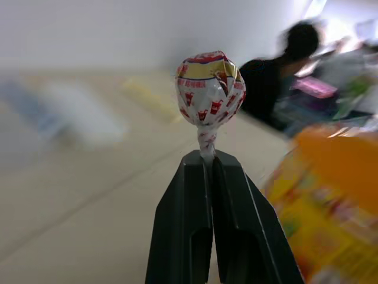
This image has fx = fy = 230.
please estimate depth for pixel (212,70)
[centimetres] 8.7 centimetres.
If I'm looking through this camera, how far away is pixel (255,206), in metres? 0.065 metres.
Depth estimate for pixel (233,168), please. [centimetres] 7.8 centimetres.
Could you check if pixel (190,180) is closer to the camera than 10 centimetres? Yes.
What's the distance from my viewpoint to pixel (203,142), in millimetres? 90 millimetres.
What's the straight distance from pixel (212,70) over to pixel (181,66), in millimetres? 14 millimetres.
